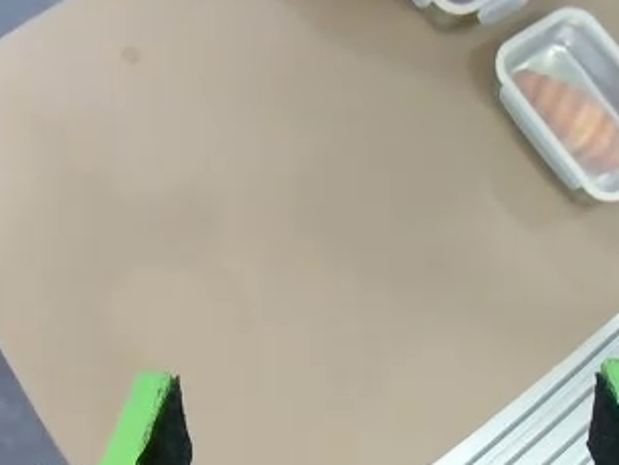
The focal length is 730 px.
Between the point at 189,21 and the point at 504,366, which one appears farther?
the point at 189,21

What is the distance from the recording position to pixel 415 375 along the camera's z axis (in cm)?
66.3

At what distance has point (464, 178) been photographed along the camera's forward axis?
70.8 centimetres

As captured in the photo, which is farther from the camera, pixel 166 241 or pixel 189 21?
pixel 189 21

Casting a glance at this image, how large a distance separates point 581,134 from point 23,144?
1.831 feet

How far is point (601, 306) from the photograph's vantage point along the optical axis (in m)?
0.683

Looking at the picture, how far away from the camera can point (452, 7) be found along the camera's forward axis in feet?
2.283

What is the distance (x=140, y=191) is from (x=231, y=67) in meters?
0.153

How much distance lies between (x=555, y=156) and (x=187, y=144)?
0.354m

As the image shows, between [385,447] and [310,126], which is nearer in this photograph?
[385,447]

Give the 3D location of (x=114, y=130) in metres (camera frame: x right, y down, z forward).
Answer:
(-0.193, -0.098, 0.701)

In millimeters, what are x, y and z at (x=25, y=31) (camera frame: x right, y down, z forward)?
(-308, -208, 725)

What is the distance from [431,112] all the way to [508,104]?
0.079 metres

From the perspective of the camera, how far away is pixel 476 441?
78.3cm

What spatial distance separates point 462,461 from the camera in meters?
0.777

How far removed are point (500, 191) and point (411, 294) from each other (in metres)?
0.138

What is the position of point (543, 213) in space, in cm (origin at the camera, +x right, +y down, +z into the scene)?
(23.1, -1.8, 70.3)

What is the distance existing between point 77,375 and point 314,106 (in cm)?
34.4

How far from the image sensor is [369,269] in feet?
2.239

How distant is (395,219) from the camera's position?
0.695 meters

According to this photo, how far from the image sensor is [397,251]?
2.256 ft
